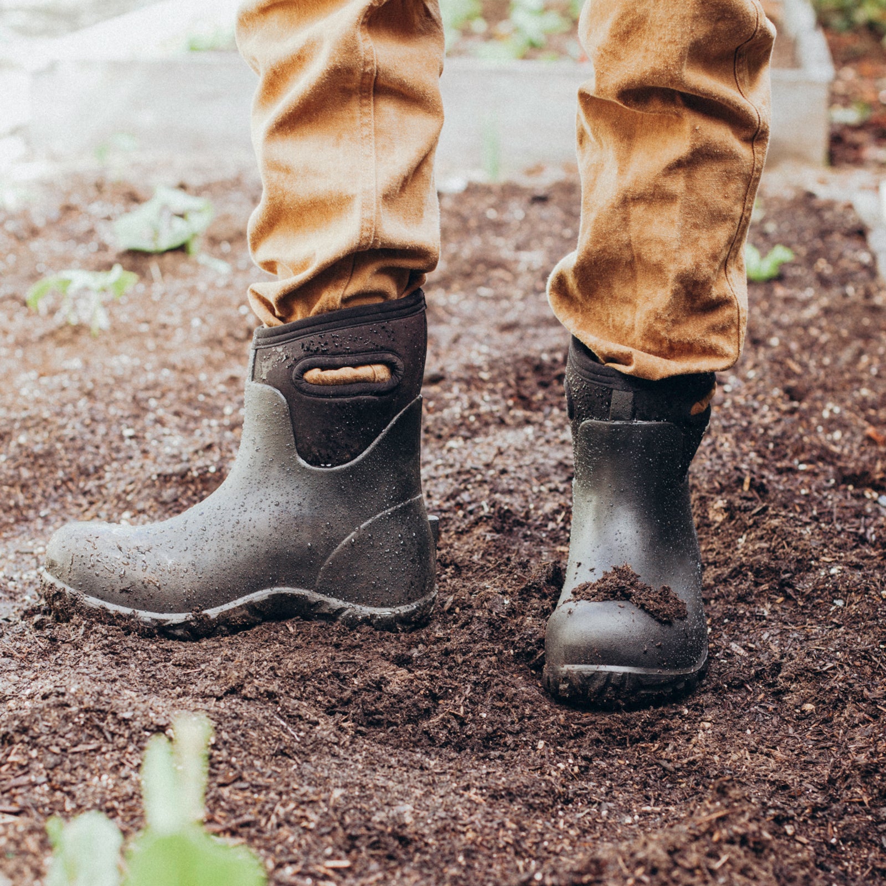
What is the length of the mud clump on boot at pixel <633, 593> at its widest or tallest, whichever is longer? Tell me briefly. About 3.1 in.
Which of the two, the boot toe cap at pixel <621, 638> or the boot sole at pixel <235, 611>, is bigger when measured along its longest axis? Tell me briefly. The boot sole.
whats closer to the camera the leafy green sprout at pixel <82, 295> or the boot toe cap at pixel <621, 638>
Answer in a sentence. The boot toe cap is nearer.
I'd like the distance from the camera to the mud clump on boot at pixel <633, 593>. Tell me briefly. 38.2 in.
